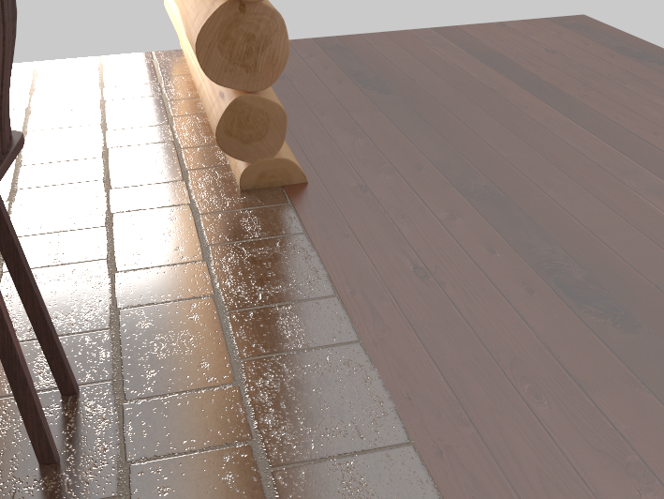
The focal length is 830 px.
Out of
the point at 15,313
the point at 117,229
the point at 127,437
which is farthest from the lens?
the point at 117,229

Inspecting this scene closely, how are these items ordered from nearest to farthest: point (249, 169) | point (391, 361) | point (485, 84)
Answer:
1. point (391, 361)
2. point (249, 169)
3. point (485, 84)

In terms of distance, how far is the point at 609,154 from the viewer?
4217 millimetres

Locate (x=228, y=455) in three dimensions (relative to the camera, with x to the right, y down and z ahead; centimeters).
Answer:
(-29, 58, 232)

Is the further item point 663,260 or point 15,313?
point 663,260

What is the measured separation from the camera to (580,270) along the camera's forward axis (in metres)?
3.21

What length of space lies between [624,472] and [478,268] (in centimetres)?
112

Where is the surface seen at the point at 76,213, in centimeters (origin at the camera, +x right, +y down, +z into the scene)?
(-115, -16, 369)

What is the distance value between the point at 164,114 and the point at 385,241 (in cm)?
200

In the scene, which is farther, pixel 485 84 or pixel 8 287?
pixel 485 84

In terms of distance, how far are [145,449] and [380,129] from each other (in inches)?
105

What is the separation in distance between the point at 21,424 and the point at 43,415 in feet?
0.79

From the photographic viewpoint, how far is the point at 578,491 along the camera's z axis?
7.23 ft

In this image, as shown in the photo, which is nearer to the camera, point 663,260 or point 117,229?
point 663,260

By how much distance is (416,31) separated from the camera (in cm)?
644

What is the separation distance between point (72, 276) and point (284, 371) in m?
1.06

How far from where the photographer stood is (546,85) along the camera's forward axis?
520 cm

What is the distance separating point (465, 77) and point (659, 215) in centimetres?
208

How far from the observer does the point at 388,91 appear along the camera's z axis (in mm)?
5155

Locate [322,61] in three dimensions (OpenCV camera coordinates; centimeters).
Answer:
(-7, -130, 576)

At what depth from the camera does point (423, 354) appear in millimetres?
2739

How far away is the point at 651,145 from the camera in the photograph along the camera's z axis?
14.1 ft

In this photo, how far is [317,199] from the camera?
379cm
